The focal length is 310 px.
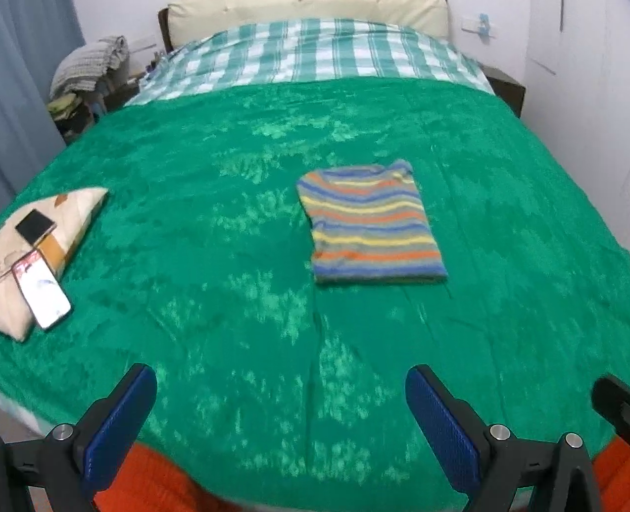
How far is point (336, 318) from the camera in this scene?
36.6cm

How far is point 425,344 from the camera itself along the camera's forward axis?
338mm

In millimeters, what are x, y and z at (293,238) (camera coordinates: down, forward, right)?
(-26, 456, -32)

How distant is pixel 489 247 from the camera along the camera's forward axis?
436 mm

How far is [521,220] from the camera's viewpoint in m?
0.477

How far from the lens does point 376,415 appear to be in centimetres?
28.4

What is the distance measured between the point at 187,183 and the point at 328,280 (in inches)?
14.78

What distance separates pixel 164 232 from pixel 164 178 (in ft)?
0.650

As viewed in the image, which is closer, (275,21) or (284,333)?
(284,333)

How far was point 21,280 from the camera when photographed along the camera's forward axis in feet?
1.167

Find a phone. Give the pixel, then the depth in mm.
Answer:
(43,292), 365 mm

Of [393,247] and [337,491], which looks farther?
[393,247]

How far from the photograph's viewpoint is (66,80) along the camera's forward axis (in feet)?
4.311

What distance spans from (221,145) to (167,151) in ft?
0.510

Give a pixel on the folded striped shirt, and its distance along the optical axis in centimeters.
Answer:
(369,226), 46.1 centimeters

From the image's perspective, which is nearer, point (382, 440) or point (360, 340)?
point (382, 440)

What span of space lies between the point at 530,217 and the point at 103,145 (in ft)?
4.012

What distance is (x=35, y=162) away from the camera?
1.243m

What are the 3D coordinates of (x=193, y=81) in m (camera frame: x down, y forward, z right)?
(-0.882, 1.257, -0.570)

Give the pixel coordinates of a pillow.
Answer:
[8,299]
